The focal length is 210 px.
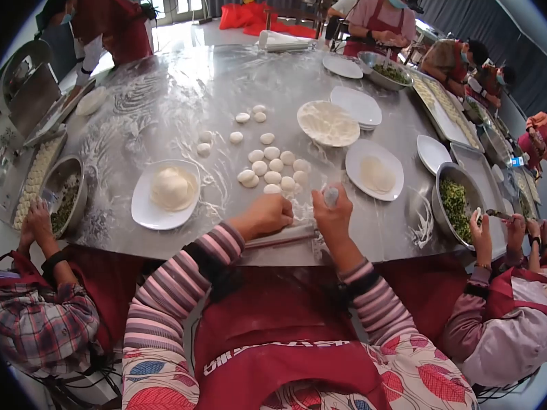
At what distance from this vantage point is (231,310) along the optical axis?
0.376 metres

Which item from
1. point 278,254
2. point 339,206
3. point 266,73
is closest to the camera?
point 339,206

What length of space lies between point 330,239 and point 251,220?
147 mm

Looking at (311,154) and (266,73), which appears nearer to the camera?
(311,154)

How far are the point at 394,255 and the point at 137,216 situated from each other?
62.3 centimetres

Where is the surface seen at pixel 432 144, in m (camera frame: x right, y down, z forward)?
(0.582, -0.227, 0.589)

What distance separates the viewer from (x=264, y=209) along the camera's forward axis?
35.2 cm

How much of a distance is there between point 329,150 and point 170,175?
0.423 m

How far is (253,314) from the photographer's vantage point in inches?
14.60

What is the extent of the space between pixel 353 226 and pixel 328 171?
0.156 m

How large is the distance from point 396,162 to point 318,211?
35.6cm

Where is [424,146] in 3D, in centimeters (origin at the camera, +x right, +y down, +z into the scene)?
(52.9, -20.8, 57.8)

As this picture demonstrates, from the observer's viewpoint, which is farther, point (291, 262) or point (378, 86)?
point (378, 86)

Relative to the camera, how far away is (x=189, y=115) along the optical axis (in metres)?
0.578

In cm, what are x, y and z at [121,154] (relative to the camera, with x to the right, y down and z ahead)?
(-46.8, -15.2, 50.4)

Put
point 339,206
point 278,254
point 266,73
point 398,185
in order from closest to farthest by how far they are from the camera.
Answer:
1. point 339,206
2. point 278,254
3. point 398,185
4. point 266,73

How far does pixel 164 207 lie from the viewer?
0.431m

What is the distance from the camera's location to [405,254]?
1.469 feet

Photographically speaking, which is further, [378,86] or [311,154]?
[378,86]

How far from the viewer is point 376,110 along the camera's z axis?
1.988ft

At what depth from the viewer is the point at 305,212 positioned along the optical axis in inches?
18.60

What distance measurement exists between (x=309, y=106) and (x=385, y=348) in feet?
1.959

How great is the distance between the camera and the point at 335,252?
1.215 ft
